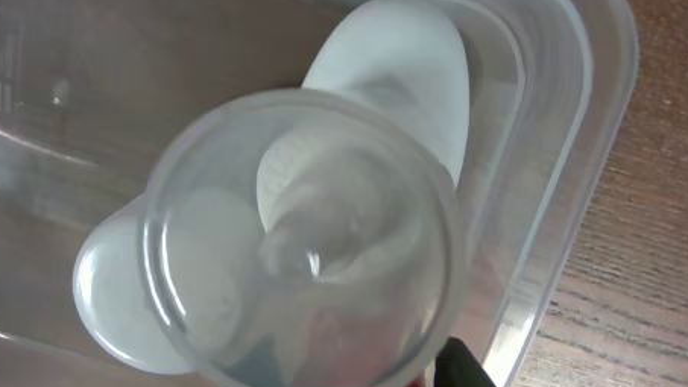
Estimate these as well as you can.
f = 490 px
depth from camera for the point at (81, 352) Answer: It's 22.5 centimetres away.
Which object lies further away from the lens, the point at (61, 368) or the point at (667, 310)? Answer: The point at (61, 368), by depth.
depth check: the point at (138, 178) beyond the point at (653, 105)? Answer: Yes.
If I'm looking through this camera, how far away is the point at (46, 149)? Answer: 19.9 centimetres from the camera.
